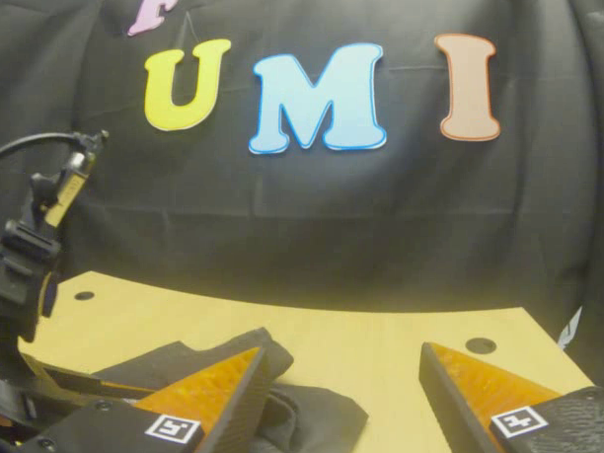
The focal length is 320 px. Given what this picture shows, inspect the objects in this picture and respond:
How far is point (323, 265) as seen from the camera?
718 millimetres

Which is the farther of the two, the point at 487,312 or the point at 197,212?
the point at 197,212

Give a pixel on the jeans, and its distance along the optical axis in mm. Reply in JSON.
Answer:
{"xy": [312, 433], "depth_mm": 269}

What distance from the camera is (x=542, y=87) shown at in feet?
1.823

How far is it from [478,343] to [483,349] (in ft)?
0.083

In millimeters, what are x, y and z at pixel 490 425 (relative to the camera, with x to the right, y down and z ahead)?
(51, 67, 62)

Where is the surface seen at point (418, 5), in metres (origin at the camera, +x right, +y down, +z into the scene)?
(0.285, -0.655, 0.594)

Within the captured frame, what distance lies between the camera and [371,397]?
36.0 cm

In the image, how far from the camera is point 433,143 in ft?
2.090

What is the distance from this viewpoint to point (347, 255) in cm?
70.5

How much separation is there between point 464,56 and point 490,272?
2.033 feet

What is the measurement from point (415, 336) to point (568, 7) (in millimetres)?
1121

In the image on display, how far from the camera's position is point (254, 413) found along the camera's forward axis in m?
0.106

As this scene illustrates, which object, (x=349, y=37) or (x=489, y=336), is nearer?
(x=489, y=336)

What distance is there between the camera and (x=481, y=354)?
42.4cm

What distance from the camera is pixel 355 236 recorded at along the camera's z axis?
69.2cm

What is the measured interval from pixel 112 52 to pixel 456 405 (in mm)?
1358
